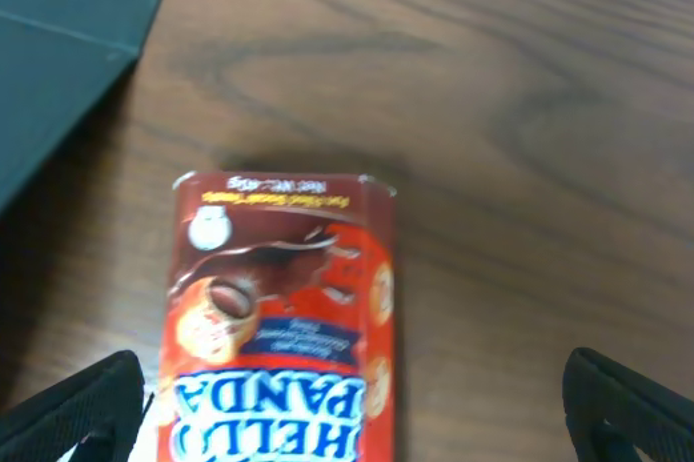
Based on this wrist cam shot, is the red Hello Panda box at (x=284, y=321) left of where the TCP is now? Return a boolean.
true
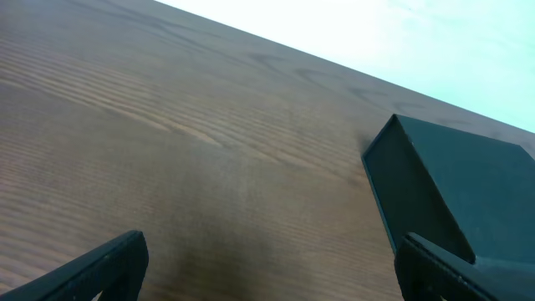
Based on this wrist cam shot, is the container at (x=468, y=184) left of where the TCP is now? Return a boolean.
false
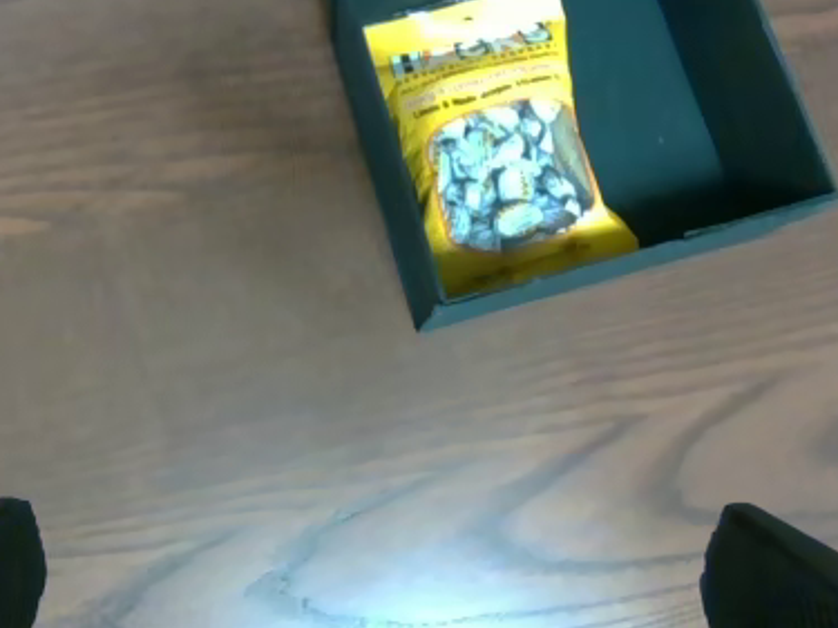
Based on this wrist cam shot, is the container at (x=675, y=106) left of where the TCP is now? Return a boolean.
false
